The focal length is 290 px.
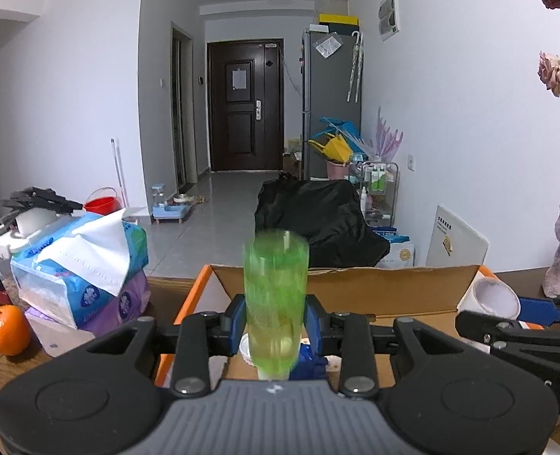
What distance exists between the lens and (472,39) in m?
0.769

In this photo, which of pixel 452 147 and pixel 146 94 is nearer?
pixel 452 147

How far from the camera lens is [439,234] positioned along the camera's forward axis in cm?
119.4

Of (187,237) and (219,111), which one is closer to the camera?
(187,237)

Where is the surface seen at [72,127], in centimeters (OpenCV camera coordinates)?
(-192.4, -93.9, 207.0)

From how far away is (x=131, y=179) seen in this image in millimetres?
2313

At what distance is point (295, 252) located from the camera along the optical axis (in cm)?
12.5

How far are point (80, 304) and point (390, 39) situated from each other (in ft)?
7.089

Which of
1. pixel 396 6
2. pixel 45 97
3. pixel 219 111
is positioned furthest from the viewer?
pixel 219 111

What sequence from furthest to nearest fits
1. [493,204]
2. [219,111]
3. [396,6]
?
1. [219,111]
2. [396,6]
3. [493,204]

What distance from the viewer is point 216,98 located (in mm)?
4049

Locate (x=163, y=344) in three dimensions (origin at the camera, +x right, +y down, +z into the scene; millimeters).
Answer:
(-42, 42, 92)

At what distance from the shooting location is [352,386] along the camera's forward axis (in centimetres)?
5.9

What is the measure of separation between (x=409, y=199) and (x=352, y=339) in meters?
1.668

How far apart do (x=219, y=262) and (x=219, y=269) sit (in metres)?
1.658

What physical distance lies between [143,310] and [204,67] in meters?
4.420

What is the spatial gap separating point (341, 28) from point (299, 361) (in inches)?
115.96

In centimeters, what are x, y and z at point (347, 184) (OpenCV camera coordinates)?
(31.6, -20.2, 133.3)

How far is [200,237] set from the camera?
2259 mm

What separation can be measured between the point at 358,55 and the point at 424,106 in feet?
4.539

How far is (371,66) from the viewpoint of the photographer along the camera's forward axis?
6.889 feet

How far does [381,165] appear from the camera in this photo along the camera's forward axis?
5.593ft

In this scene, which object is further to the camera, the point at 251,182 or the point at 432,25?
the point at 251,182
